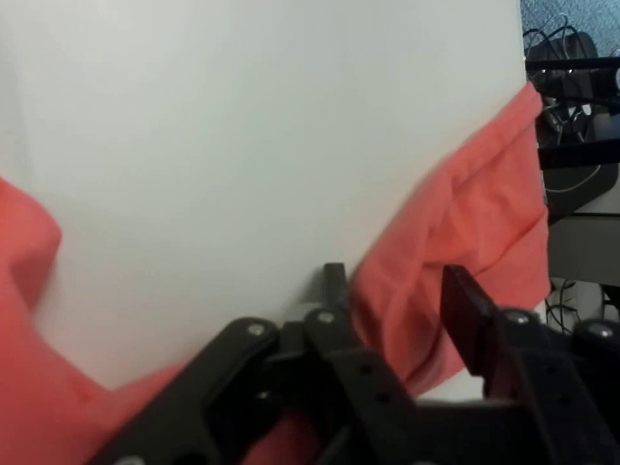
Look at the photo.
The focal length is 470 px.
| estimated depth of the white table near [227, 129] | 6.0 inches |
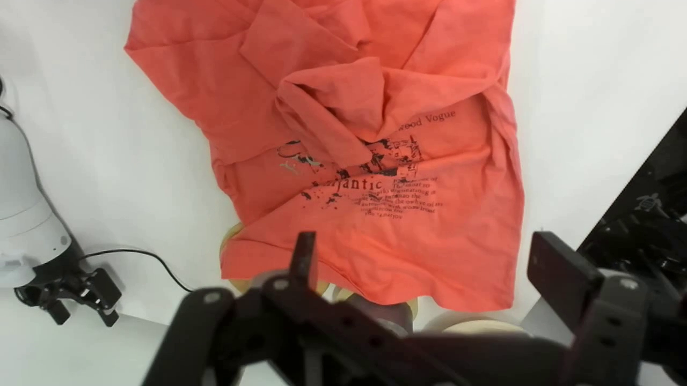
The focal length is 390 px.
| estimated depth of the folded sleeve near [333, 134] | 16.1 inches |
